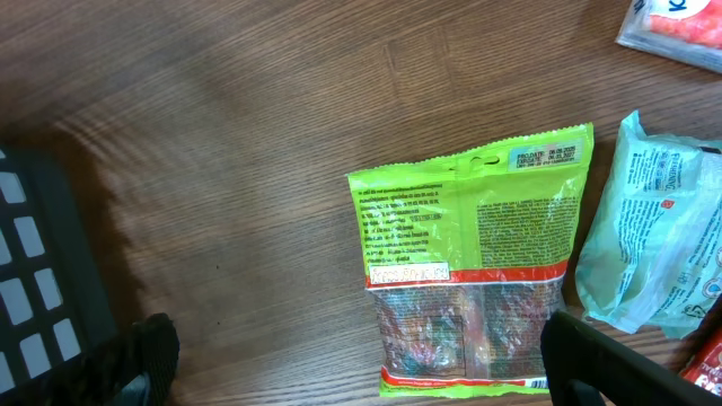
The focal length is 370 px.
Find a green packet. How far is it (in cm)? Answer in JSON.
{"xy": [467, 214], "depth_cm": 21.8}
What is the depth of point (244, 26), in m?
0.249
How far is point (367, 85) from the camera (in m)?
0.244
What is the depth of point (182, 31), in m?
0.255
